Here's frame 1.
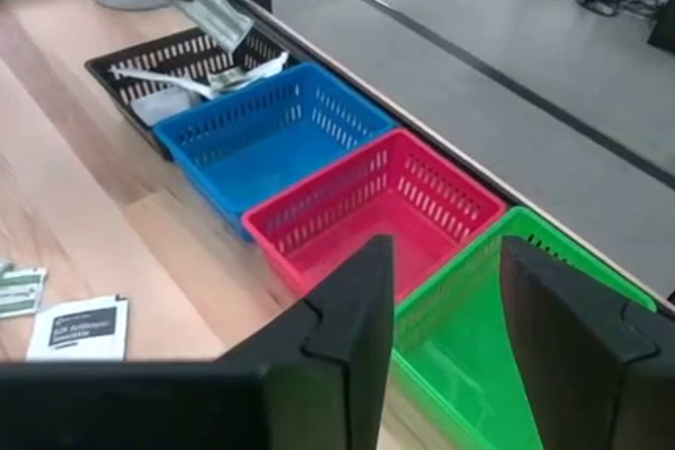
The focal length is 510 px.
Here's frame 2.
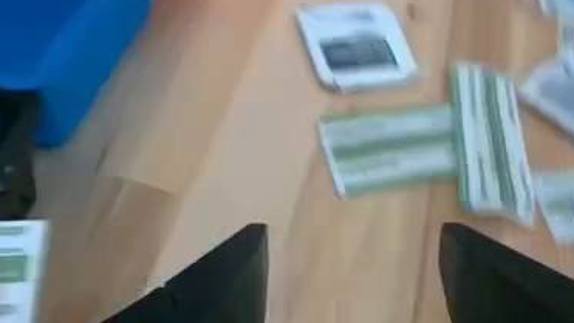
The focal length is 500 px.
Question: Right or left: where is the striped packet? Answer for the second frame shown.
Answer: right

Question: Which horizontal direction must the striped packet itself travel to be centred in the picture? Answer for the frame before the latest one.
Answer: right

